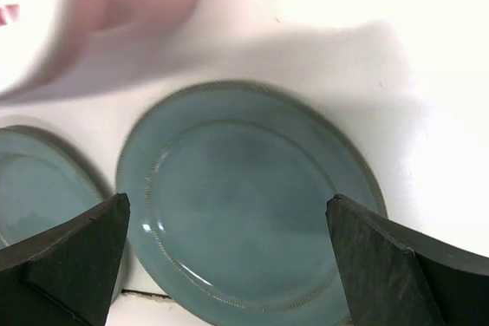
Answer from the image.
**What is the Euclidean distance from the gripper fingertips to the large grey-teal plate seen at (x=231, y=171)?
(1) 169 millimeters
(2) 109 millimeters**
(2) 109 millimeters

